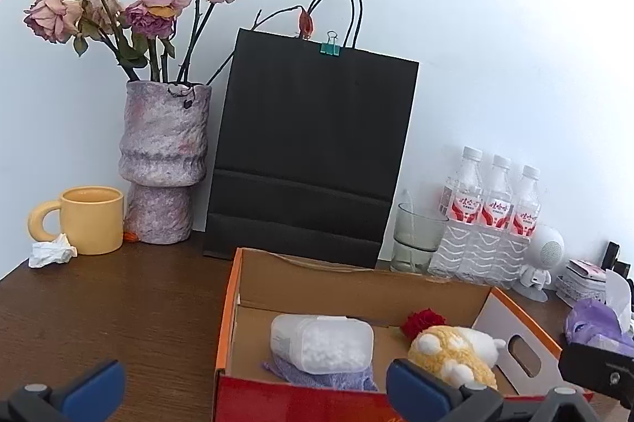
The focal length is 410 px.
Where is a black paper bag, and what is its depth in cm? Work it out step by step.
Location: (311, 136)
Edge pixels: (218, 140), (398, 172)
Apparent size = sqrt((398 - 218)^2 + (172 - 140)^2) = 183 px
True size ≈ 25.2 cm
Depth = focal length * true size / apparent size = 410 * 25.2 / 183 = 56.5 cm
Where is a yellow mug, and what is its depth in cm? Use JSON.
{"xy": [91, 211], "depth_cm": 52.5}
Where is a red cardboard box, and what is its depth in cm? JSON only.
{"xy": [278, 415], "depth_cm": 25.2}
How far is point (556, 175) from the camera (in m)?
0.618
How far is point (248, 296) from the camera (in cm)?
47.3
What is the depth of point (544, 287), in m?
0.699
